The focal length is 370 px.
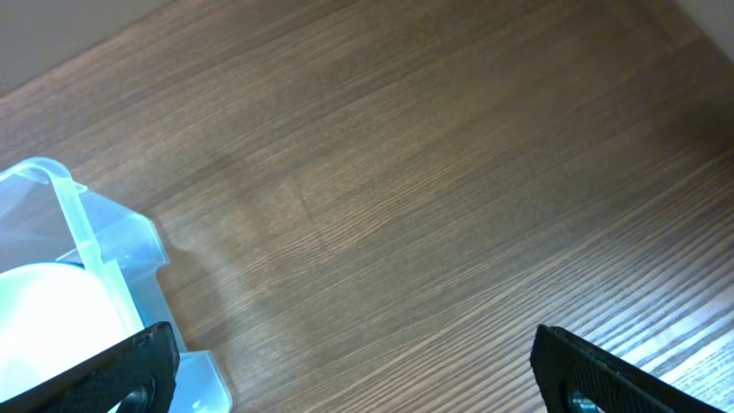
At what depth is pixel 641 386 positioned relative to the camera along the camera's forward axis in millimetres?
62

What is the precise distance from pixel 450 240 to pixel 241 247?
222mm

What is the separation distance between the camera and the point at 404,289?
14.98 inches

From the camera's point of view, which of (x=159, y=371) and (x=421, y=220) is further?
(x=421, y=220)

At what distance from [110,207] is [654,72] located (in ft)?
1.923

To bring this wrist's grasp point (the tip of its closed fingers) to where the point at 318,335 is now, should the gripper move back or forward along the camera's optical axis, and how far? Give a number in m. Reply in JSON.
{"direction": "forward", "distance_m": 0.281}

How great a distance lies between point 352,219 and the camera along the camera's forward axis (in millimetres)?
399

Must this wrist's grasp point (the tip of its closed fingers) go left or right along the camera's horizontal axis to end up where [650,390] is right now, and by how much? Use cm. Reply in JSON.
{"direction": "right", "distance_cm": 4.8}

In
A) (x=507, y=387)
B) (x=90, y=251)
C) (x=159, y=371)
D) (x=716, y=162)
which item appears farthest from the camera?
(x=716, y=162)

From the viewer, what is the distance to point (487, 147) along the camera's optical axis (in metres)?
0.408

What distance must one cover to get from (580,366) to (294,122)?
395 mm

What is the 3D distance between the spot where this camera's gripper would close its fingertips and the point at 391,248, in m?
0.297

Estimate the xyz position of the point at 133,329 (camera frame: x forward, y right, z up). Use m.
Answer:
(0.262, -0.163, -0.088)

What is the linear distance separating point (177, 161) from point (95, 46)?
0.197 metres

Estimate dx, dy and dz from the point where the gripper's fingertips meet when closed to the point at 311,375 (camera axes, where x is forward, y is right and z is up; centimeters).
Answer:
(27.3, -5.2, -13.5)

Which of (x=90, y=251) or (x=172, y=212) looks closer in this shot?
(x=90, y=251)

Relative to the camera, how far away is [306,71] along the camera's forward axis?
17.37 inches

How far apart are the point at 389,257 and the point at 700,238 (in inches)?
12.42

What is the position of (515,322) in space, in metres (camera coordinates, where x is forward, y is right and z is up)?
(0.367, 0.150, -0.117)

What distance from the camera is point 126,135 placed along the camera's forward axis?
43.7cm

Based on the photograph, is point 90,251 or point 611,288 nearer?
point 90,251

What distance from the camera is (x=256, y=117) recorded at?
432 mm

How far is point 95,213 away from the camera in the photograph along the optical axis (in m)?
0.307

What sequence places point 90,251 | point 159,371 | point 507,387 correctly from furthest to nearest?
point 507,387 → point 90,251 → point 159,371

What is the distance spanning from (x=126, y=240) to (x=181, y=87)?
0.655 ft

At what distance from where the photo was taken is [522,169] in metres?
0.400

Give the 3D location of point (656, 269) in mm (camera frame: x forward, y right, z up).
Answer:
(370, 294, -64)
